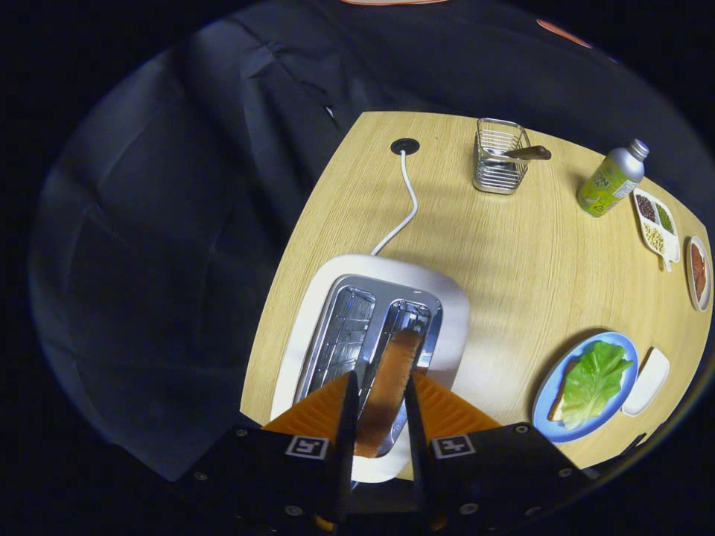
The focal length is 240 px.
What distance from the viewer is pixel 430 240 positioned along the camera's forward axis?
0.350m

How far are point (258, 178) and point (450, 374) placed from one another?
77.5 centimetres

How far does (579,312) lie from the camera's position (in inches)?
9.32

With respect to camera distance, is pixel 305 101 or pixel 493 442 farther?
pixel 305 101

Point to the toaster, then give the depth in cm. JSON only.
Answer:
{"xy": [375, 328], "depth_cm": 17.8}

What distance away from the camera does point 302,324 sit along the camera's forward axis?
0.197 meters

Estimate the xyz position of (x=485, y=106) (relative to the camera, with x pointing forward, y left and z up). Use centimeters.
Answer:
(43.5, -31.5, 49.8)

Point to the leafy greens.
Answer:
(593, 381)

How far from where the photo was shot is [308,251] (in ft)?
1.371

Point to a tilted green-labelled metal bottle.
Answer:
[611,182]

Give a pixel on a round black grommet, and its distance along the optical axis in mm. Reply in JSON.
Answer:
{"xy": [404, 146], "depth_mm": 426}

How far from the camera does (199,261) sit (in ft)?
1.796

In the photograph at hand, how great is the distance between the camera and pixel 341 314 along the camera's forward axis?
7.81 inches

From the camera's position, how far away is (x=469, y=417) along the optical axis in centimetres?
7.7

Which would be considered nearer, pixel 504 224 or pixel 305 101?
pixel 504 224

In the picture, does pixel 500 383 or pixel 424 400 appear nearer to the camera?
pixel 424 400

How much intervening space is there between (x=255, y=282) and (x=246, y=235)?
0.563 feet

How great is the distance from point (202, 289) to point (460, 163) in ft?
2.251

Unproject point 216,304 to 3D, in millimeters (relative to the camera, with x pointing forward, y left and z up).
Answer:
(602, 402, -113)

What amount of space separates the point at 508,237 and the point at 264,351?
18.39 inches

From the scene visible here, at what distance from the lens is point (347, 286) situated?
19.3 cm

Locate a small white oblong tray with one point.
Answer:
(646, 381)

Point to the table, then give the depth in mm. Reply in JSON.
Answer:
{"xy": [516, 253], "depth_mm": 299}
